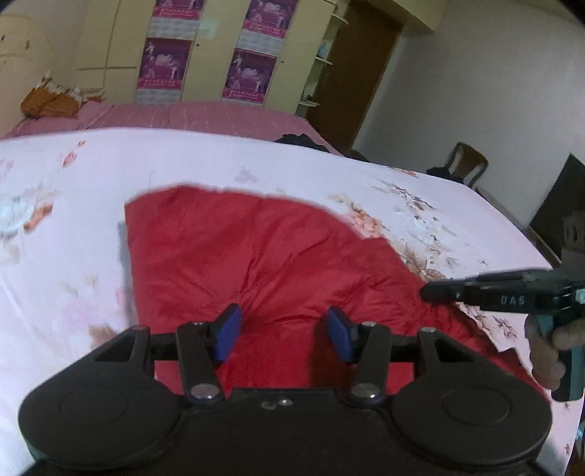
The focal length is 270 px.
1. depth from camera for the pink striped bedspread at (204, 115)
Somewhere near 1.398m.
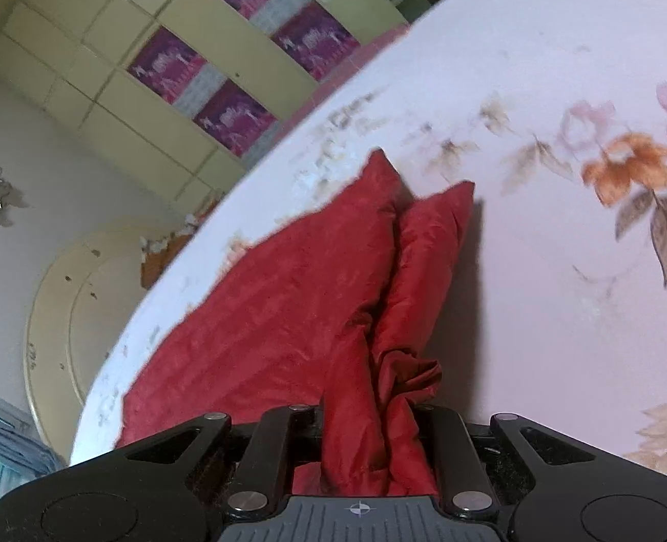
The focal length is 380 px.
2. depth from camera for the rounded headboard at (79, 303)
Somewhere near 1.532m.
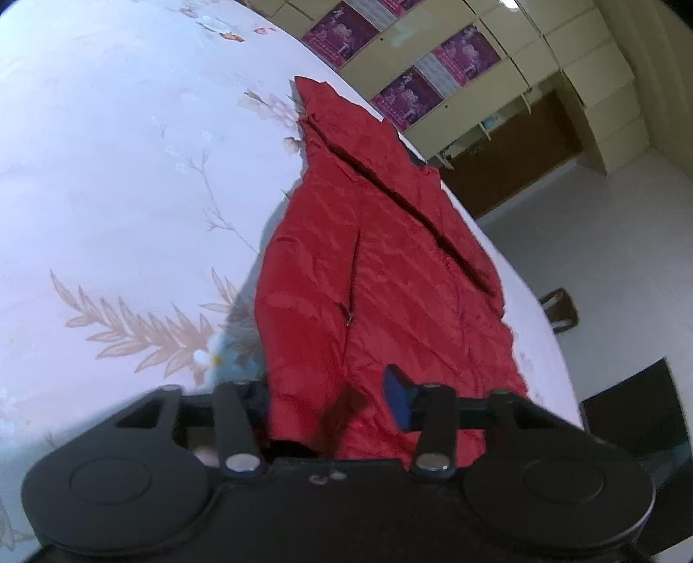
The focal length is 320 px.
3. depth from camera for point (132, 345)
Somewhere near 0.107m.
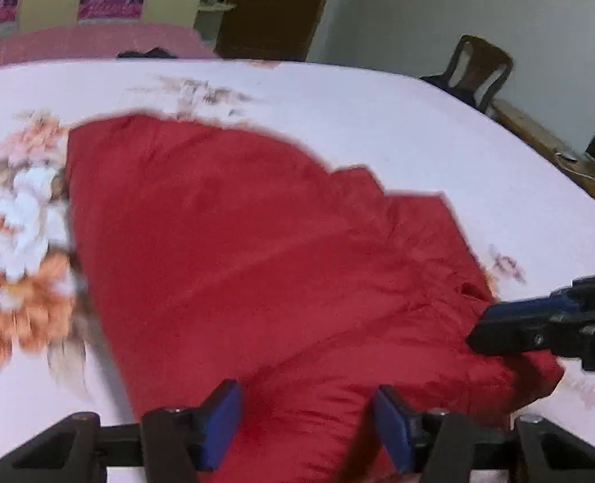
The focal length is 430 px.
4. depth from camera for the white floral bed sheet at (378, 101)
Somewhere near 0.748m.
